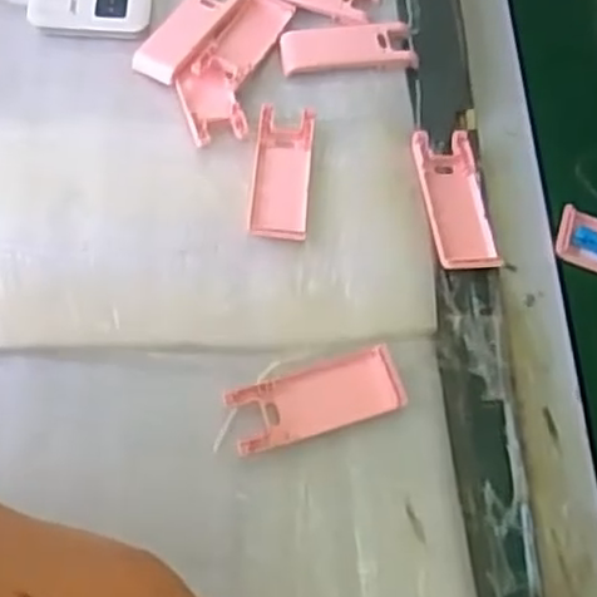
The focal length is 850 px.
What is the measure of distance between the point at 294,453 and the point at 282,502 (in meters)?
0.028

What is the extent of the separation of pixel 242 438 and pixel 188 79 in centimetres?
26.7

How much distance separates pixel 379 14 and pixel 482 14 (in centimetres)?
8.3

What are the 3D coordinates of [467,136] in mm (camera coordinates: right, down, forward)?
(121, -119, 619)

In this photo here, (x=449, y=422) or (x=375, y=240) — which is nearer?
(x=449, y=422)

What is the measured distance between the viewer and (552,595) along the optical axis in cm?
50.4

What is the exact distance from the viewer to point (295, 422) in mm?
528

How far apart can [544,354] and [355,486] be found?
153 mm

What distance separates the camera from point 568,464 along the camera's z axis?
0.541 m

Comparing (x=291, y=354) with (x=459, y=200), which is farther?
(x=459, y=200)

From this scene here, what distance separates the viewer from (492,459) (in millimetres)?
539

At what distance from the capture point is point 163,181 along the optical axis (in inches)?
22.87

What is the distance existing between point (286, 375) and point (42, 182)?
21.8cm

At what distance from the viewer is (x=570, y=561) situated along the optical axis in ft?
1.668

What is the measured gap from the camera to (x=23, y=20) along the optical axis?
631 millimetres

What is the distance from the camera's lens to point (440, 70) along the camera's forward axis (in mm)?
651

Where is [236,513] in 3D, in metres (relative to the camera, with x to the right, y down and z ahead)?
(-0.038, 0.121, 0.507)

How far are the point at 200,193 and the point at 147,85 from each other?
0.104 metres

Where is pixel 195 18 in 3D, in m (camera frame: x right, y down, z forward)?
(-0.081, -0.219, 0.635)

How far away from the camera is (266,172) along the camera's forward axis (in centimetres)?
58.6

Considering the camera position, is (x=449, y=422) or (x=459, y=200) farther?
(x=459, y=200)
